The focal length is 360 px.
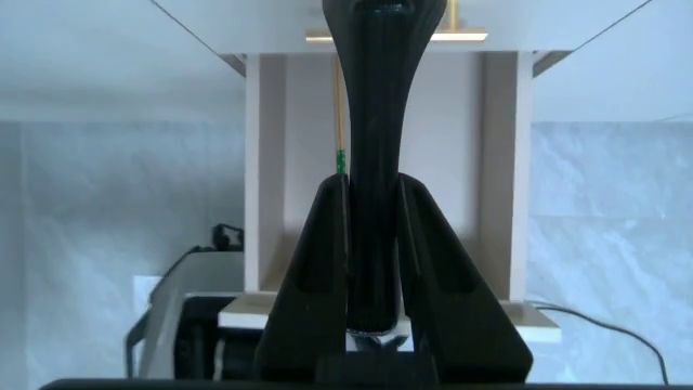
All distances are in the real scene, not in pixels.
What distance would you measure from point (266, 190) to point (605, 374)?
3.518ft

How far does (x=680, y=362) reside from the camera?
949 mm

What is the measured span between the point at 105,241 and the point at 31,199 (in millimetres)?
251

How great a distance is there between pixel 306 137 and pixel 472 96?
0.273 meters

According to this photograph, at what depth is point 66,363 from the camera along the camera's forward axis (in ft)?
3.618

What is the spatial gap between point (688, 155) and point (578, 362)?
599 mm

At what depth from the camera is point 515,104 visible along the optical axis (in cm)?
44.6

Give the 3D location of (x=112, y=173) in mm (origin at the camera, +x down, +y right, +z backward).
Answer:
(-59, -662, -1002)

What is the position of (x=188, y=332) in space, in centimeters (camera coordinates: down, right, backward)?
(30.7, -34.6, -78.3)

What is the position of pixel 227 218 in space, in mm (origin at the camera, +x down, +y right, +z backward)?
(66, -322, -978)

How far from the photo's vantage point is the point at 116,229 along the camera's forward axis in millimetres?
1015

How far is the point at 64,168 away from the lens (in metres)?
1.014

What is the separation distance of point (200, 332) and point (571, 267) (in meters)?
0.941

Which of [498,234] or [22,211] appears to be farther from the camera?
[22,211]

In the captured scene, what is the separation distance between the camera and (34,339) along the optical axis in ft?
3.614

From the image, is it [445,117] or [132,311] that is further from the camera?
[132,311]

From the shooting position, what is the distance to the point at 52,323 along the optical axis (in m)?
1.083

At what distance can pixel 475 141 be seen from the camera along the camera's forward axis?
554 mm

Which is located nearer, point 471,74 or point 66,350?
point 471,74

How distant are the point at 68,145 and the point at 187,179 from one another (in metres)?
0.368

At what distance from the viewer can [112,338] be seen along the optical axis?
1.071m
